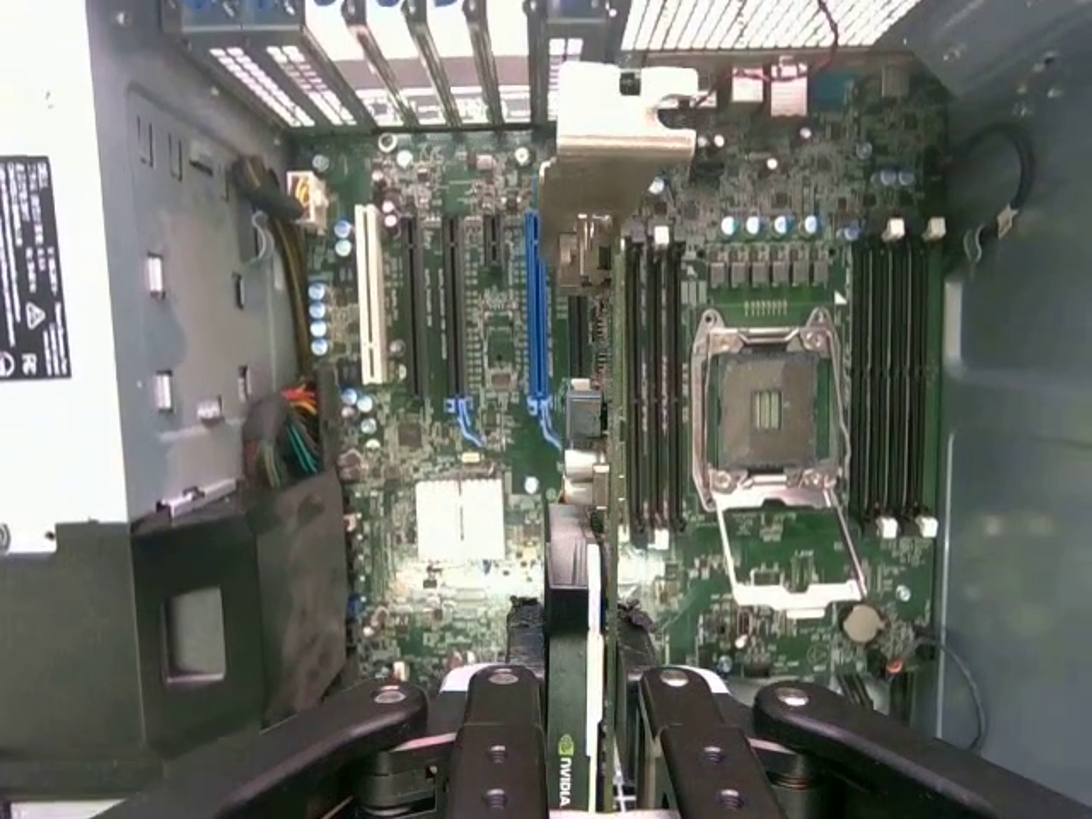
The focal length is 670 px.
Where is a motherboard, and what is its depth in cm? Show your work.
Position in the image: (756, 345)
Opposite edges: (341, 392), (938, 372)
Size in the image = sqrt((938 - 341)^2 + (392 - 372)^2) = 597 px
Real size ≈ 30.4 cm
Depth = focal length * real size / size in the image = 670 * 30.4 / 597 = 34.1 cm
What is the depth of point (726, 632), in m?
0.354
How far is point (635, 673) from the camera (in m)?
0.117
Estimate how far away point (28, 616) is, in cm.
20.2
